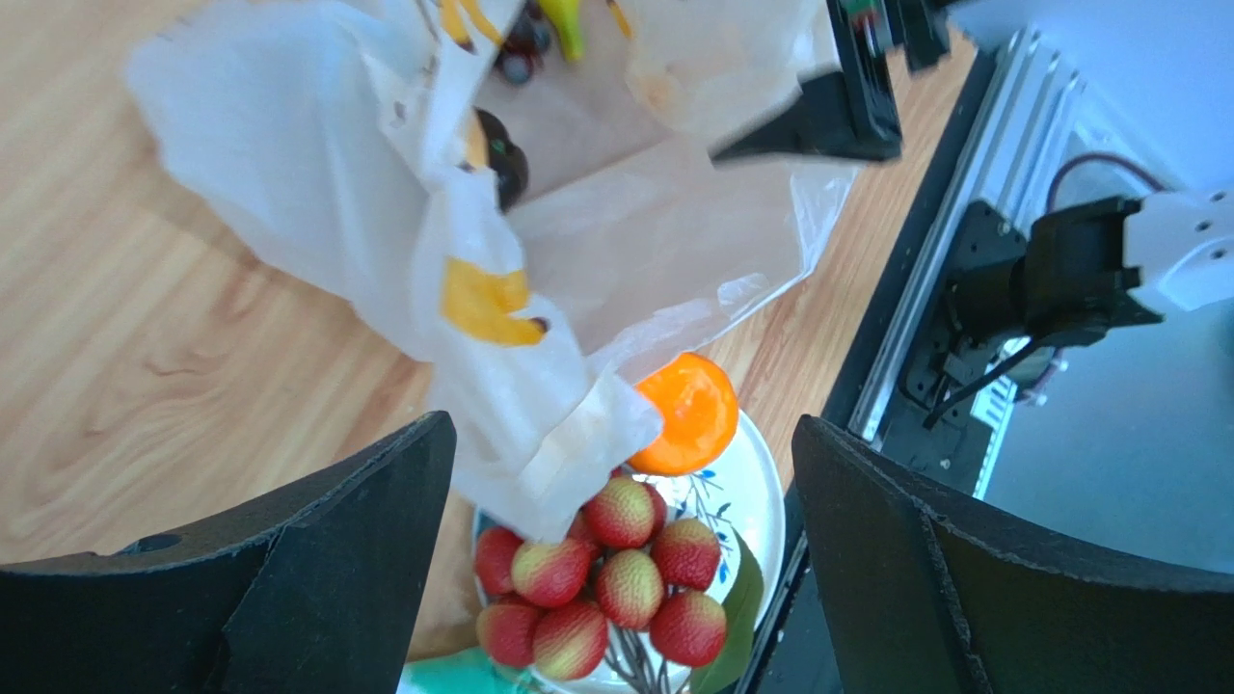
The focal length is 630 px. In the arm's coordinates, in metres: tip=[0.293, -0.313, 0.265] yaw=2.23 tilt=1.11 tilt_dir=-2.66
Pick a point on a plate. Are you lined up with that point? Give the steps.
Plate: at (730, 494)
Where the gripper would land if lowered vertically: (532, 451)
Error right in the picture ≈ 0.161 m
Error up in the picture ≈ -0.020 m
Picture right, in the arm's axes = (cos(yaw), sin(yaw)) = (cos(2.23), sin(2.23)) = (-0.612, 0.790)
Picture up, in the arm's axes = (-sin(yaw), cos(yaw)) = (-0.790, -0.612)
Move = error right · picture right + error up · picture up = 0.161 · (-0.612, 0.790) + (-0.020) · (-0.790, -0.612) = (-0.083, 0.139) m
Goal = tip + move = (0.293, -0.313) + (-0.083, 0.139) = (0.210, -0.174) m
Distance to move = √((-0.083)² + 0.139²) = 0.162 m
Lined up (within 0.02 m)? 0.162 ≥ 0.02, so no
